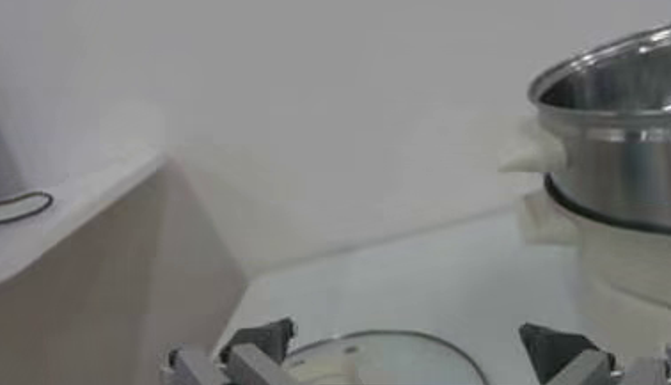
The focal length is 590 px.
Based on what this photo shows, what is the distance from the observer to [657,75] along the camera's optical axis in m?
0.491

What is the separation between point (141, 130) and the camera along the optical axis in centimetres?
81.5

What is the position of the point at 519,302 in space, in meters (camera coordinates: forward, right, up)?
(0.573, 0.185, -0.110)

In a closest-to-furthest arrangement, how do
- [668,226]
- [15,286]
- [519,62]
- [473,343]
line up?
1. [668,226]
2. [473,343]
3. [519,62]
4. [15,286]

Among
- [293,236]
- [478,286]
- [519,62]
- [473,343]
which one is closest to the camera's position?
[473,343]

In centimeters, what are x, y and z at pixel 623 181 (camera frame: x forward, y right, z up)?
(32.9, 17.0, 0.6)

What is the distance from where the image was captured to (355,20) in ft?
2.371

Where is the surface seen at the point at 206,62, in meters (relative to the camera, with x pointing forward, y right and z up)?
(0.770, -0.164, 0.167)

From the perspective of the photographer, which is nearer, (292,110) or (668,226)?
(668,226)

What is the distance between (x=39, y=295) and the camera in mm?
931

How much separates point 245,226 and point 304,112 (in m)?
0.187

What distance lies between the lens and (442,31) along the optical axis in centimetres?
71.0

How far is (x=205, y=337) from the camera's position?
0.916m

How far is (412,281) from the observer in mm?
686

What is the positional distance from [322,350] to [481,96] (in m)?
0.367

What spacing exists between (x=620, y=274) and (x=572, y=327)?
15.8 centimetres

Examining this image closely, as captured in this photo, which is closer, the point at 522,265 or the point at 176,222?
the point at 522,265

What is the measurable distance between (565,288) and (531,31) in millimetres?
318

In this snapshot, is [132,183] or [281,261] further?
[281,261]

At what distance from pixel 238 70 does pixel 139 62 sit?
132 millimetres

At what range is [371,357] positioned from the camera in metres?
0.570

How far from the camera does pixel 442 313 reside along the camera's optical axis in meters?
0.603

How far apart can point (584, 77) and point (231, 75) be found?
45.2 cm
